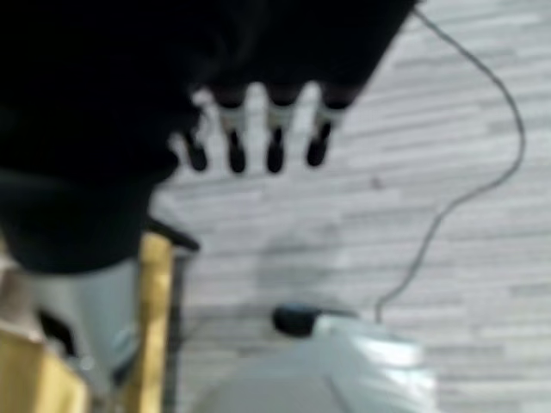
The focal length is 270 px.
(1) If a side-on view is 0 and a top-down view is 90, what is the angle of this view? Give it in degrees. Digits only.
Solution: 67
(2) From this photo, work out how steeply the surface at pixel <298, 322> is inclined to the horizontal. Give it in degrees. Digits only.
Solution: 4
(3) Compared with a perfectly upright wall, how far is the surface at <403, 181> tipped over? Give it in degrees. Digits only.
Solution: 90
